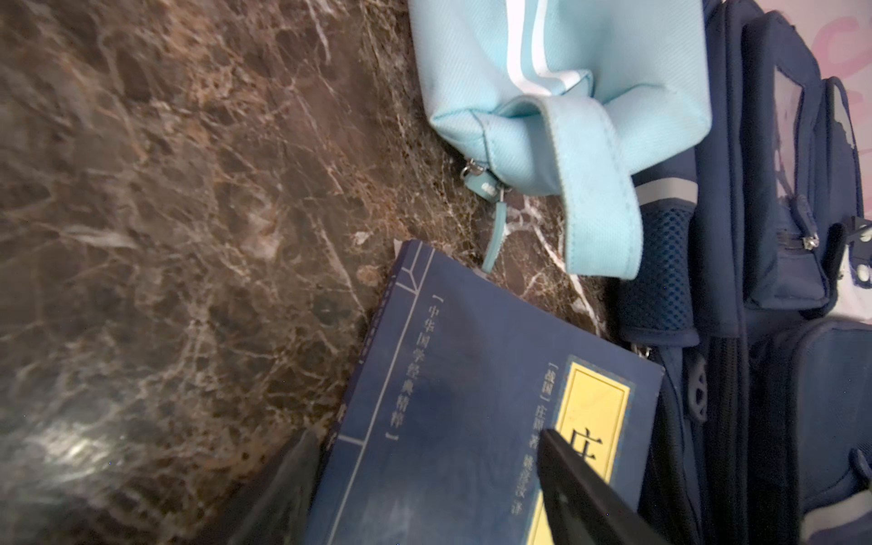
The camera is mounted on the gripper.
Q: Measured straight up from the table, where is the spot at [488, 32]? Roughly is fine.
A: 3 centimeters
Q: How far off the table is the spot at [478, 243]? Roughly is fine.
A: 0 centimeters
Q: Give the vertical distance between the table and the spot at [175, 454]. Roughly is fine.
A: 0 centimeters
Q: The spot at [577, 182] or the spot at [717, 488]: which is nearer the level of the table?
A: The spot at [717, 488]
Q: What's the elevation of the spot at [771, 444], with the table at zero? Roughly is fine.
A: 5 centimeters
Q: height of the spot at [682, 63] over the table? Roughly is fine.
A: 7 centimeters
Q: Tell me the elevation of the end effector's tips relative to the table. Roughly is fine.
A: 2 centimeters
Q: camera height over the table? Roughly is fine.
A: 11 centimeters
